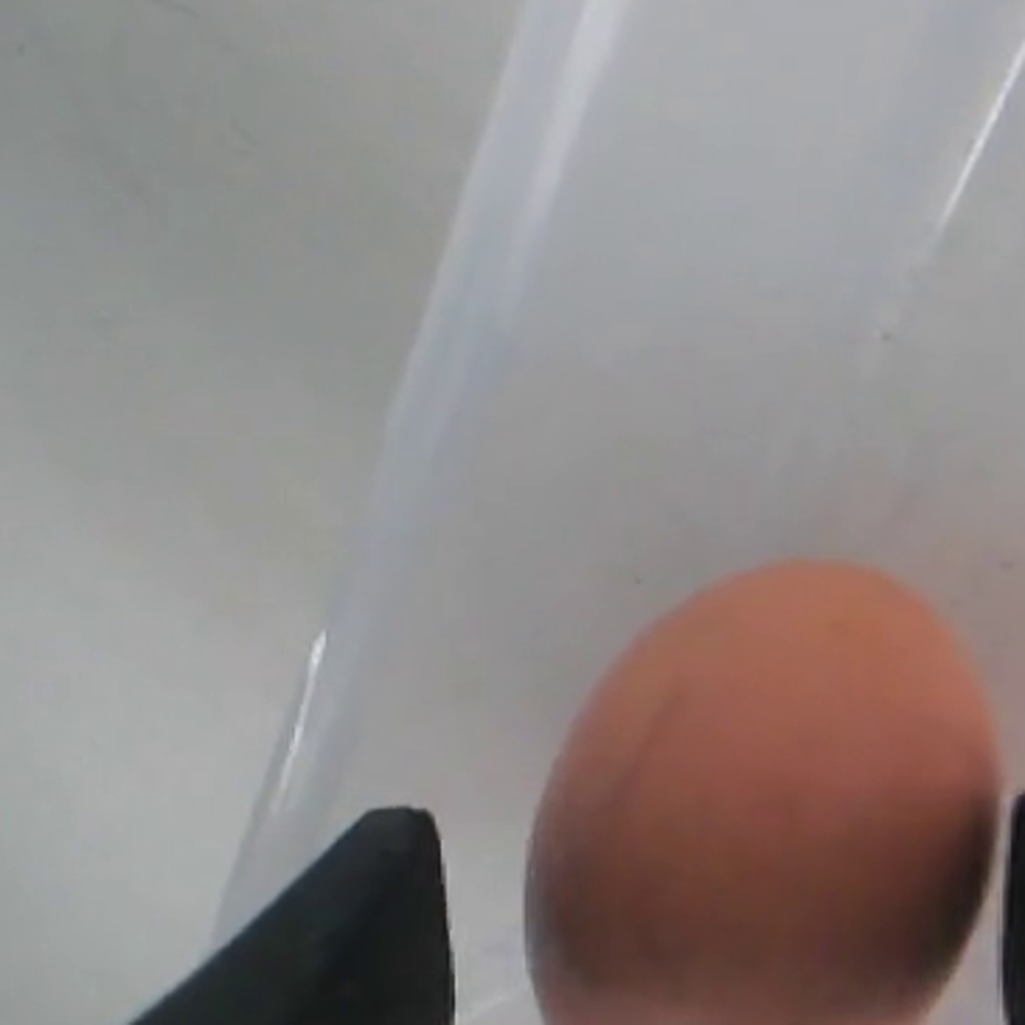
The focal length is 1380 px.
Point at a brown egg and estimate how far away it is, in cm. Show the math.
Location: (759, 857)
Edge pixels: (560, 755), (965, 942)
Apparent span = sqrt((965 - 560)^2 + (942 - 755)^2) = 446 px
True span: about 3.9 cm
Distance = focal length * true span / apparent span = 1380 * 3.9 / 446 = 12.1 cm
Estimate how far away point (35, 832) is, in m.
0.260
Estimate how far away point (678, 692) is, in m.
0.121
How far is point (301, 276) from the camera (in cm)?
20.3
